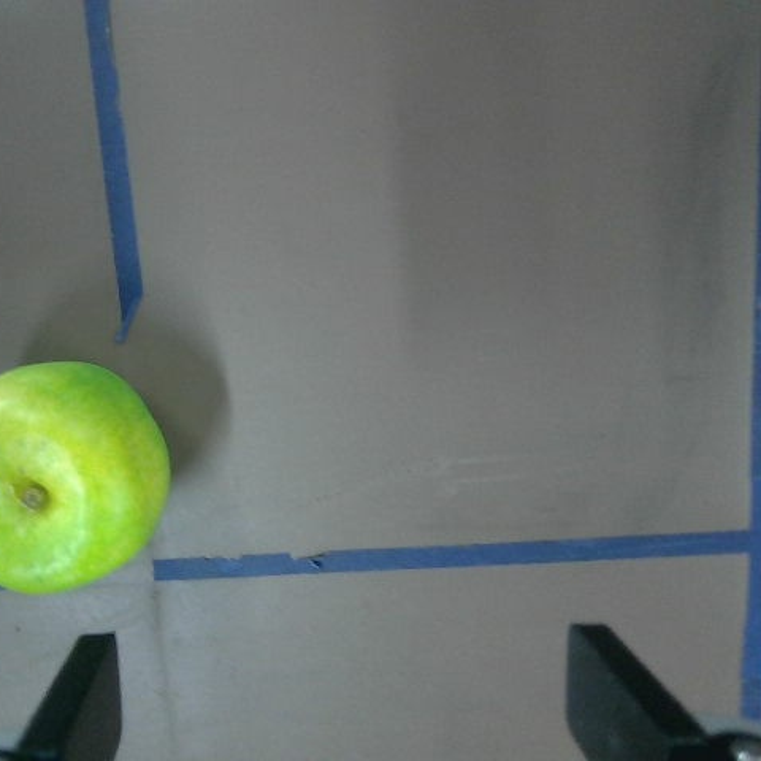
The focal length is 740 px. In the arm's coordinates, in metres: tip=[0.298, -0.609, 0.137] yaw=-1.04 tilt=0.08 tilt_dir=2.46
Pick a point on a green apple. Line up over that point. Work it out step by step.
Green apple: pixel (49, 471)
Going straight down, the gripper lands at: (338, 473)
Gap right in the image ~ -0.094 m
Gap up in the image ~ 0.018 m
Image right, in the arm's axes = (cos(yaw), sin(yaw)) = (cos(-1.04), sin(-1.04)) = (0.506, -0.862)
Image up, in the arm's axes = (-sin(yaw), cos(yaw)) = (0.862, 0.506)
Move = gap right * image right + gap up * image up = -0.094 * (0.506, -0.862) + 0.018 * (0.862, 0.506) = (-0.032, 0.090) m
Goal = tip + move = (0.298, -0.609) + (-0.032, 0.090) = (0.266, -0.519) m
Length of the move = sqrt((-0.032)**2 + 0.090**2) = 0.096 m
Lined up already (within 0.02 m)? 0.096 >= 0.02, so no
